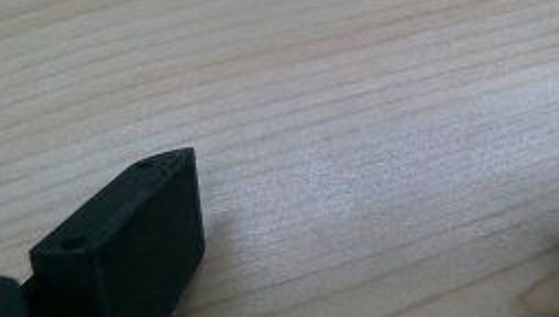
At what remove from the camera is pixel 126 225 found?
0.07m

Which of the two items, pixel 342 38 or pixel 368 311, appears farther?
pixel 342 38

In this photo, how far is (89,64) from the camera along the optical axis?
0.13 meters

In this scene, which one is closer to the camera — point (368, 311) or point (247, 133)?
point (368, 311)

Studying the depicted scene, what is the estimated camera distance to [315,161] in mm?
112

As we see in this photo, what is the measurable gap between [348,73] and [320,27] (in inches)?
0.69

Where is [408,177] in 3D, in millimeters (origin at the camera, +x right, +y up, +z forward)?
(30, -4, 107)

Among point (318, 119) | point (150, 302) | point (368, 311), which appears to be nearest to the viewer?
point (150, 302)

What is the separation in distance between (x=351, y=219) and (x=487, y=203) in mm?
31

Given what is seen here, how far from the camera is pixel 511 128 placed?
0.11m

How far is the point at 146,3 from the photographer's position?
0.14 m

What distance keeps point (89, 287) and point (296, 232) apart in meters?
0.05

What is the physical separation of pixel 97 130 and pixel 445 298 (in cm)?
9.0

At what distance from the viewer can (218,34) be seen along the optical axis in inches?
5.25

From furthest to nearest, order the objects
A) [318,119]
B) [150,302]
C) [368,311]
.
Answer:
[318,119], [368,311], [150,302]

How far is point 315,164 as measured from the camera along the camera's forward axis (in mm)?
112

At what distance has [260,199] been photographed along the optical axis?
110 millimetres

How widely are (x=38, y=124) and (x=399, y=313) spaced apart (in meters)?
0.10

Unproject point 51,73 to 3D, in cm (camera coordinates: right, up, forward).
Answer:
(-5.9, 2.2, 13.3)

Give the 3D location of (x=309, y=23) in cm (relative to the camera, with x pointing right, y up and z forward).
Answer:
(0.9, 3.7, 13.1)

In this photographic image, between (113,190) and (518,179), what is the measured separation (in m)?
0.08

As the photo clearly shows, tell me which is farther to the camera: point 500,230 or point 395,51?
point 395,51

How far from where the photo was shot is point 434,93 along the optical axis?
0.12 metres
